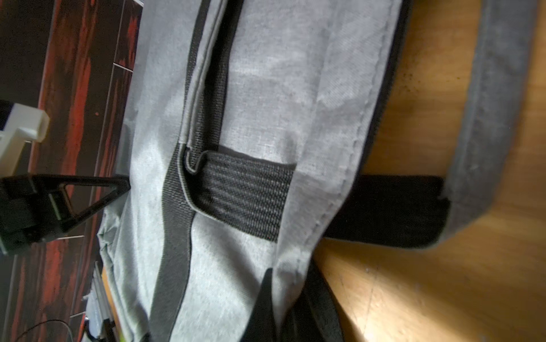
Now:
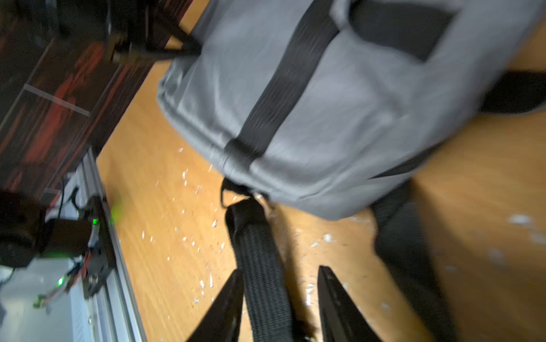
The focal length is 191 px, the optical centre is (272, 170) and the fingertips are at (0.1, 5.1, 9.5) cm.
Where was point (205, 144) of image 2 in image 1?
[128, 332]
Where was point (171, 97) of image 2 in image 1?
[111, 251]
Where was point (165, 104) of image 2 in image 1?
[107, 259]
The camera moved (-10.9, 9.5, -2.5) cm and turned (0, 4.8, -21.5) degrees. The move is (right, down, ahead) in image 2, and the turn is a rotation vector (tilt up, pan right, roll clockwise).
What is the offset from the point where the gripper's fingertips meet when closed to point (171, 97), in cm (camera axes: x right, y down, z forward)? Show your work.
Match in image 1: (111, 251)
Lens distortion: small
Corrected for the turn = (111, 251) rotated by (0, -4.8, 21.5) degrees = (61, 185)
Shift in x = 61 - 171 = -110 px
Pixels from centre = 61 - 272 = -211 px
Depth = (focal length × move right - pixels from centre × move ahead) / shift = (191 × (-10.9) - (-211) × (-2.5)) / (-110) = (-2081.9 - 527.5) / (-110) = -2609.4 / (-110) = 23.7 cm
Right of the camera ≈ -12.5 cm
Down from the camera ≈ -8.5 cm
From the fingertips = (right, down, depth) - fingertips = (-12.5, -8.5, 23.7) - (0.1, 5.1, 9.5) = (-12.6, -13.6, 14.2) cm
Is that point where the fingertips would close? no
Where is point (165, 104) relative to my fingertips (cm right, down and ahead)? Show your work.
Match in image 1: (107, 259)
Lens distortion: small
Corrected for the turn = (107, 259) rotated by (0, -4.8, 21.5) degrees = (53, 191)
Shift in x = 53 - 165 = -112 px
Pixels from centre = 53 - 272 = -219 px
Depth = (focal length × move right - pixels from centre × move ahead) / shift = (191 × (-10.9) - (-219) × (-2.5)) / (-112) = (-2081.9 - 547.5) / (-112) = -2629.4 / (-112) = 23.5 cm
Right of the camera ≈ -13.2 cm
Down from the camera ≈ -7.6 cm
From the fingertips = (right, down, depth) - fingertips = (-13.2, -7.6, 23.5) - (0.1, 5.1, 9.5) = (-13.3, -12.7, 14.0) cm
Is that point where the fingertips would close? no
